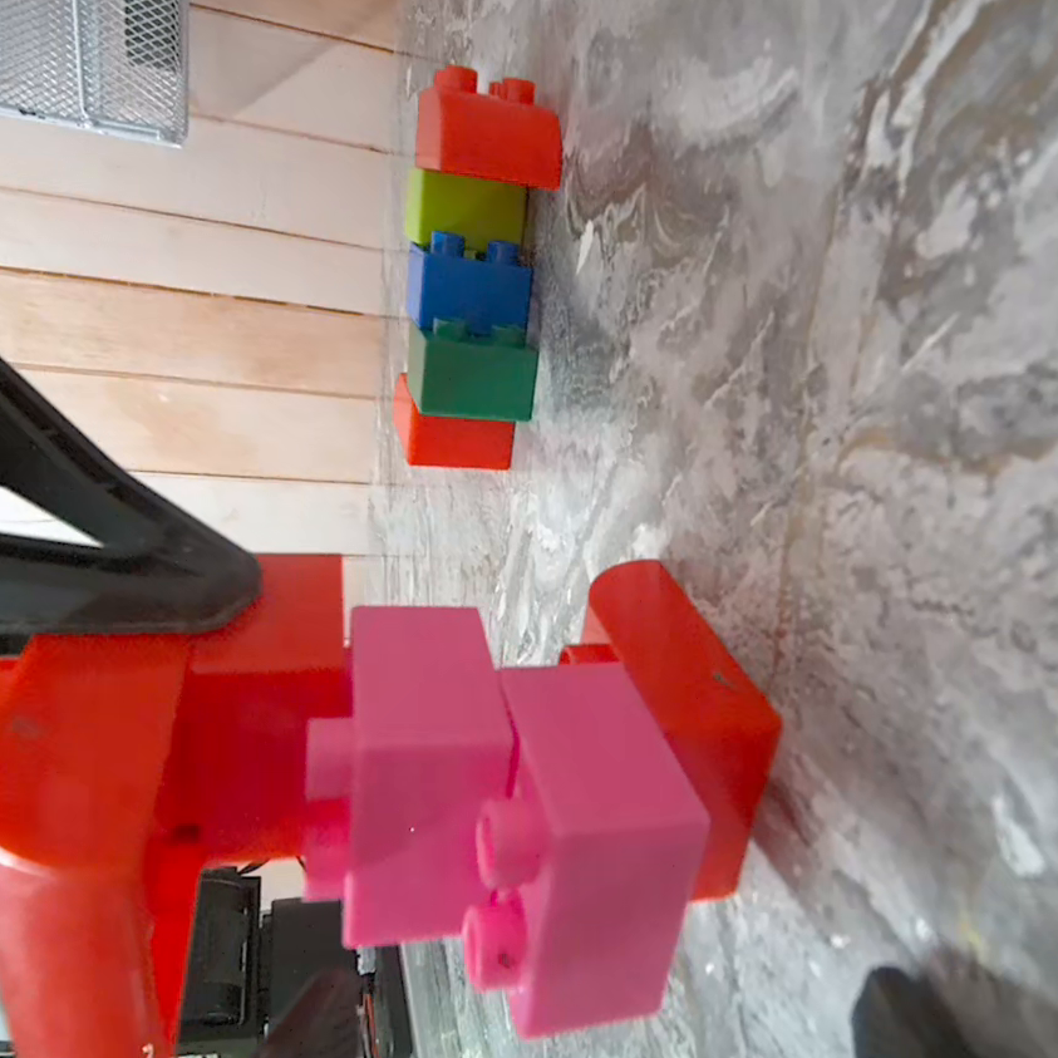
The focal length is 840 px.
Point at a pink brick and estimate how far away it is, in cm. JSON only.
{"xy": [589, 847], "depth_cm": 9.6}
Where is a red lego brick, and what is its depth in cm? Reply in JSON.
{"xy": [488, 136], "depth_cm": 21.8}
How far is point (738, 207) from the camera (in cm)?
13.4
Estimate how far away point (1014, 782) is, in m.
0.08
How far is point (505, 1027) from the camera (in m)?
0.27
